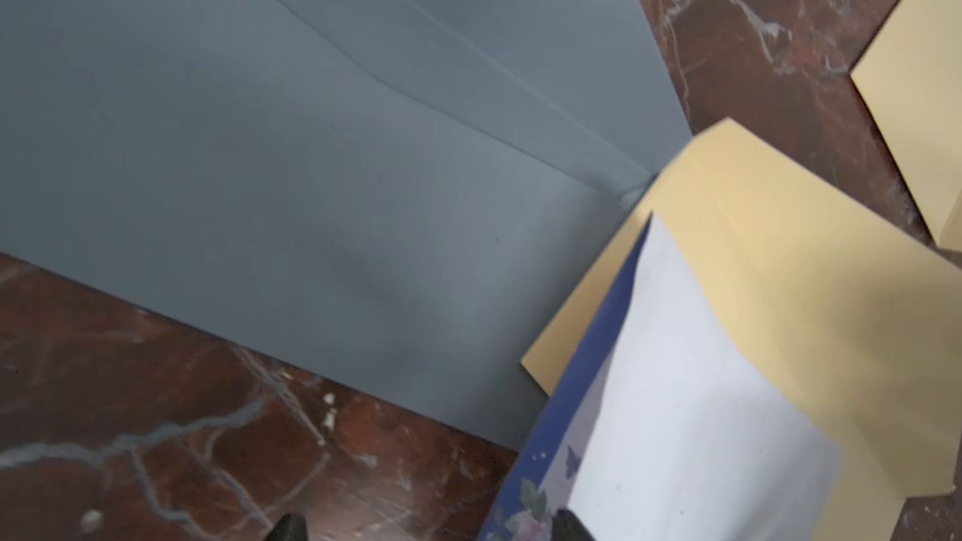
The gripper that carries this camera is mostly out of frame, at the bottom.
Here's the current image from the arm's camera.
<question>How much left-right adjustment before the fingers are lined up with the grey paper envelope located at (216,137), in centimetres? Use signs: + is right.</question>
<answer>-6</answer>
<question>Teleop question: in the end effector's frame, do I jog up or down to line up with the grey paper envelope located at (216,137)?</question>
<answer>up</answer>
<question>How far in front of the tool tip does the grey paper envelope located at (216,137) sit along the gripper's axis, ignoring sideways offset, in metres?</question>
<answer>0.06</answer>
